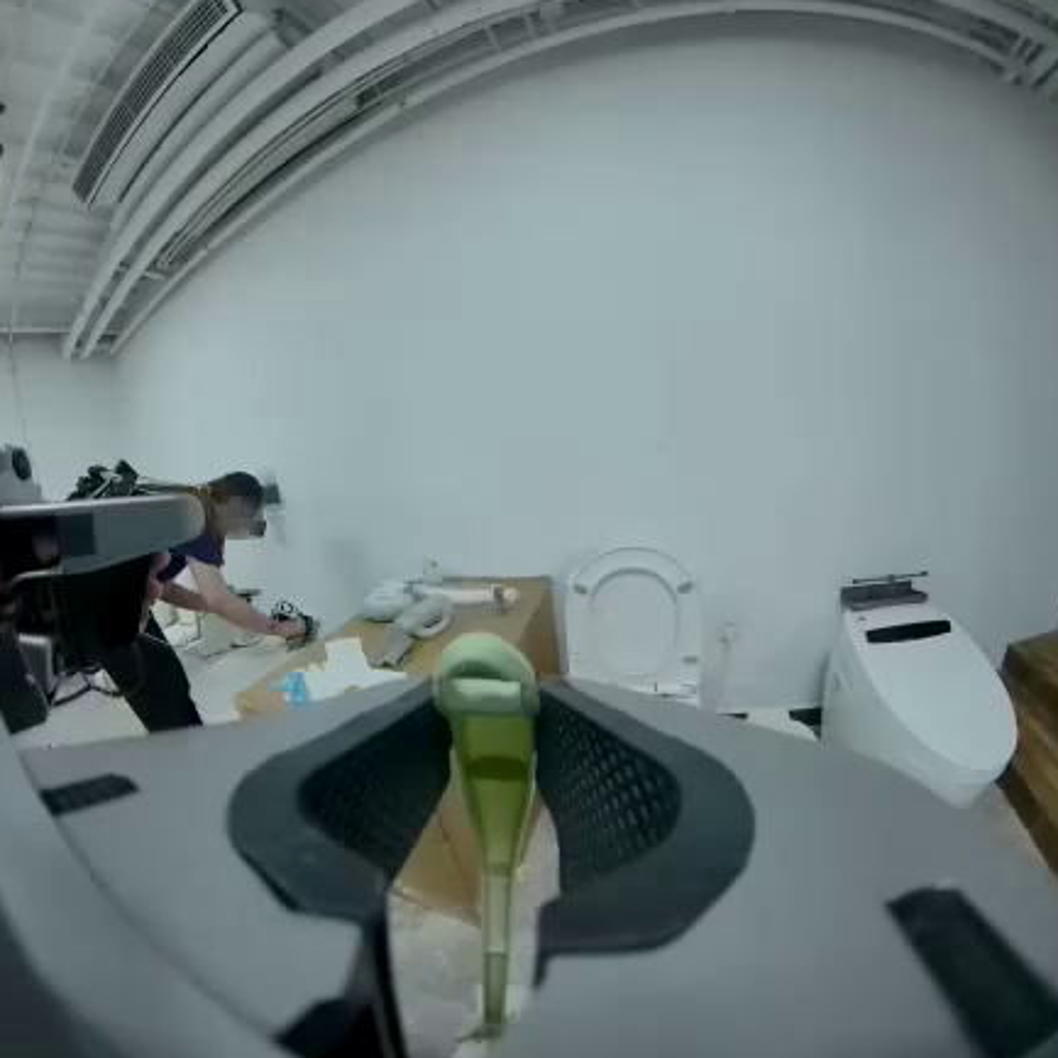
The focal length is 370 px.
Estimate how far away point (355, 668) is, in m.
0.855
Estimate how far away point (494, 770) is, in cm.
9.9
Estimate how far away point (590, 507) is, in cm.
116.2
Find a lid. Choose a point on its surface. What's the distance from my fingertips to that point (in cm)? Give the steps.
Where the fingertips would meet: pixel (479, 676), depth ≈ 10.7 cm
Lid: pixel (634, 609), depth ≈ 94.6 cm
Forward = object depth - fingertip depth = 94.6 - 10.7 = 83.9 cm
Right of the fingertips ≈ 36.5 cm
Down from the fingertips ≈ 23.7 cm
Distance = sqrt(forward^2 + right^2 + down^2) = sqrt(83.9^2 + 36.5^2 + 23.7^2) = 94.5 cm
